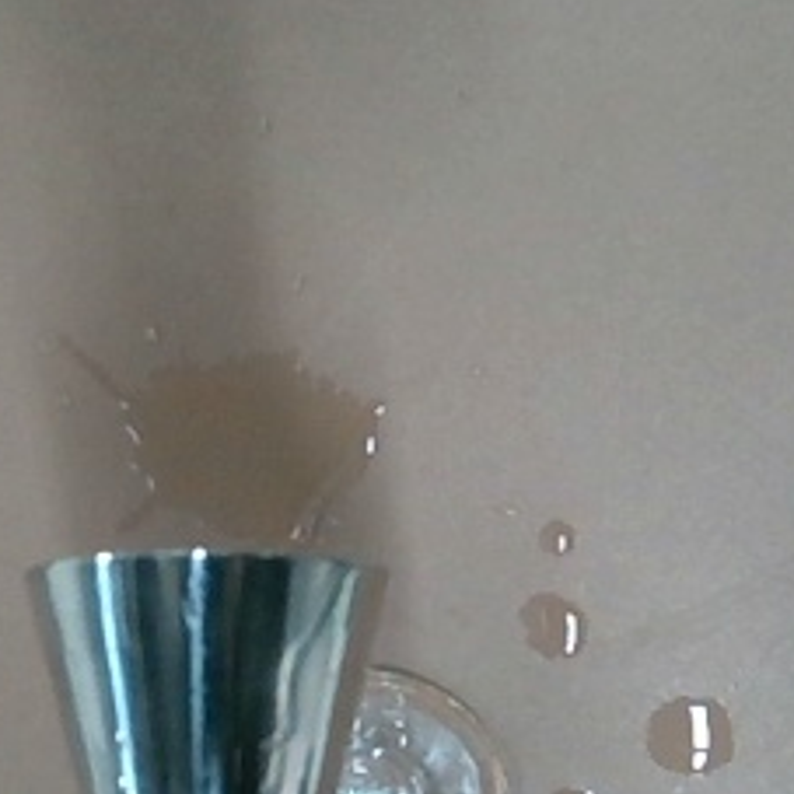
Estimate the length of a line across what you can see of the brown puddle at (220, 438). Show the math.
Real size: about 4.1 cm
Edges: (216, 528), (224, 360)
Size in the image = sqrt((224 - 216)^2 + (528 - 360)^2) = 168 px
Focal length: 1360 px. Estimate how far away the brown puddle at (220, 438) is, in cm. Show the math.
Distance = focal length * real size / size in the image = 1360 * 4.1 / 168 = 33.2 cm
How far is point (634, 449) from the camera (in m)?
0.310
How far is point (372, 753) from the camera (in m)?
0.342
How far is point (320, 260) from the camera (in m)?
0.307
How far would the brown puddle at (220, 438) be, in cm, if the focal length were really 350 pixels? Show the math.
Distance = focal length * real size / size in the image = 350 * 4.1 / 168 = 8.5 cm
